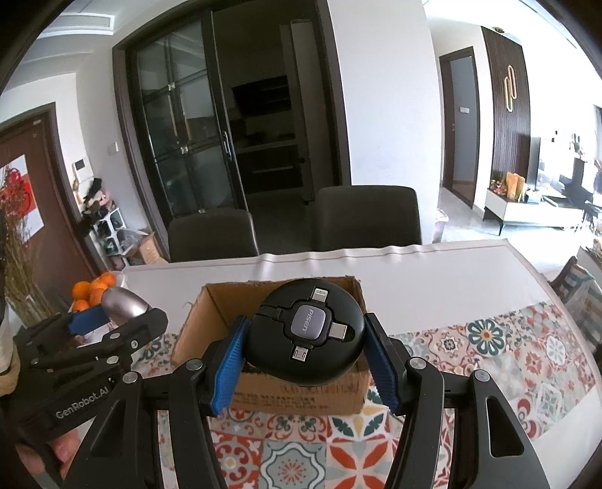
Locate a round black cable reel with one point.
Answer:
(306, 340)

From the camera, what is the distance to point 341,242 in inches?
31.12

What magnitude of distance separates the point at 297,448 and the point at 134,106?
6.796 ft

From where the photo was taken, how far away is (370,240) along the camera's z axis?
76.9 centimetres

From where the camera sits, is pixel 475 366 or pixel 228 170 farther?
pixel 228 170

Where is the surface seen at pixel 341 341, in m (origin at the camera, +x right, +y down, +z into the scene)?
(0.016, 0.035, 0.094)

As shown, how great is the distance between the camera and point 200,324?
1.009 ft

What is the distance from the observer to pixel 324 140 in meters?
1.387

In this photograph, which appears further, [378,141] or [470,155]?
[470,155]

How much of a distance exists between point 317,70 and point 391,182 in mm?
883

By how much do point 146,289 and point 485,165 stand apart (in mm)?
3060

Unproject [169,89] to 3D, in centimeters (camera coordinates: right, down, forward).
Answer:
(-93.0, -117.3, 107.8)

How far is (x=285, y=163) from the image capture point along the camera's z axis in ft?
10.137

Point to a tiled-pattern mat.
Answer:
[508, 350]

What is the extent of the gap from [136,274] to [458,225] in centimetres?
269.3

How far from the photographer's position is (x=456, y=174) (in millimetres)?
2890

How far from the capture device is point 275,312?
101mm

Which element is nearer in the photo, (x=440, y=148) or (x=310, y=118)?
(x=440, y=148)

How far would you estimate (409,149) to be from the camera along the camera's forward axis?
1181 mm
